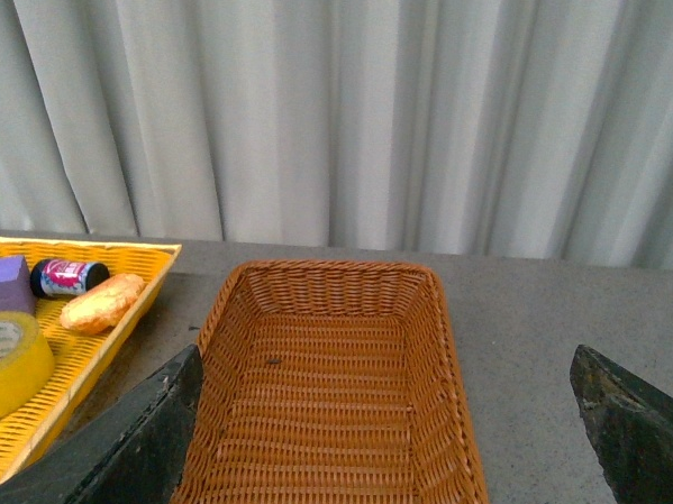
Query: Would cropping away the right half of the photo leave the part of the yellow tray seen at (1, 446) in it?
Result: yes
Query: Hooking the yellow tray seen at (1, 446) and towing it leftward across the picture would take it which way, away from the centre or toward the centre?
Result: away from the centre
